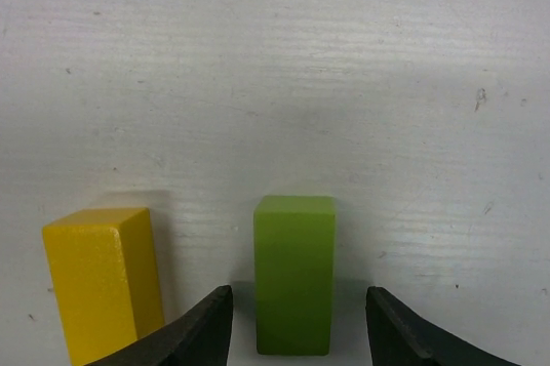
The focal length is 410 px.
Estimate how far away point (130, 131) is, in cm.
13.4
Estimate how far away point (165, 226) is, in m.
0.143
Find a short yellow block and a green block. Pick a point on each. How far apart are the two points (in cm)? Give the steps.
Short yellow block: pixel (100, 249), depth ≈ 12.1 cm
Green block: pixel (293, 227), depth ≈ 12.0 cm
Offset across the image ≈ 5.9 cm
Depth offset = 12.1 - 12.0 = 0.1 cm
Straight-line distance = sqrt(offset across the image^2 + depth offset^2) = sqrt(5.9^2 + 0.1^2) = 5.9 cm
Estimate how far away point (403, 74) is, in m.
0.129
